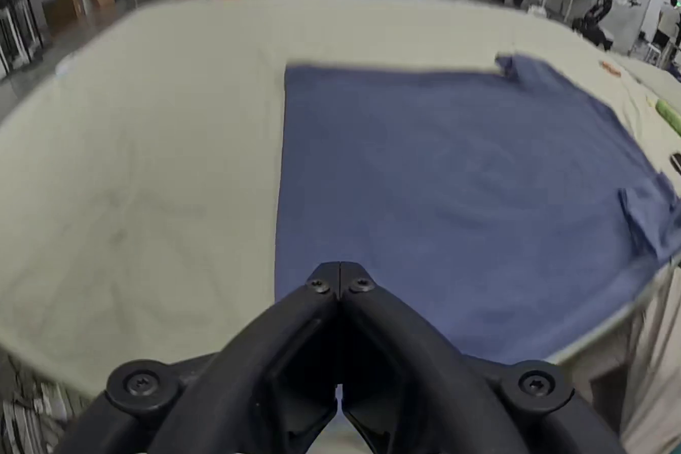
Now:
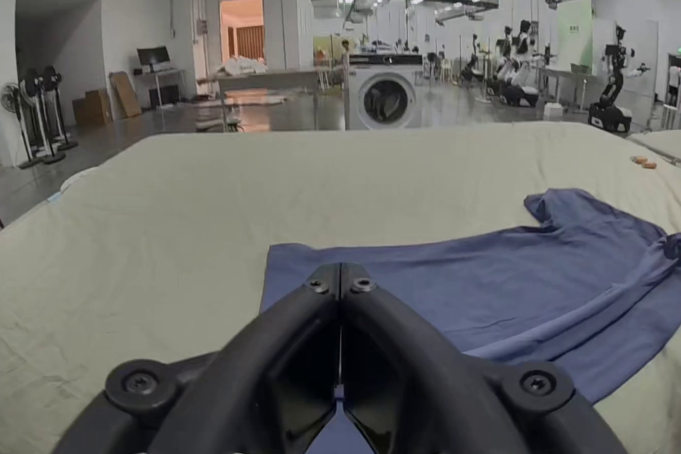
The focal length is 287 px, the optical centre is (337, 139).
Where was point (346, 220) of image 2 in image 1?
[350, 52]
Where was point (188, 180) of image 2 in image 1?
[197, 32]
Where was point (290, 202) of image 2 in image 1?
[298, 41]
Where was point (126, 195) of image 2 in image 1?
[138, 51]
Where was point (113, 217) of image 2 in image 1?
[132, 68]
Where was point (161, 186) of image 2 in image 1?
[172, 39]
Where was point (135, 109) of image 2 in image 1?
out of view
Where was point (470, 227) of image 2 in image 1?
[453, 67]
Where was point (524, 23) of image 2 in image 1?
out of view
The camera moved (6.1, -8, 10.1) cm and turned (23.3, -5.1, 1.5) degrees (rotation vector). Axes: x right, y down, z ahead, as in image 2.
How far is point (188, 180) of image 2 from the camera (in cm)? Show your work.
Match in image 1: (197, 32)
Lens distortion: too large to triangulate
Depth by eye ~ 63.4 cm
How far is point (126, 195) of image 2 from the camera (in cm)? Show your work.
Match in image 1: (138, 51)
Lens distortion: too large to triangulate
Depth by eye ~ 54.3 cm
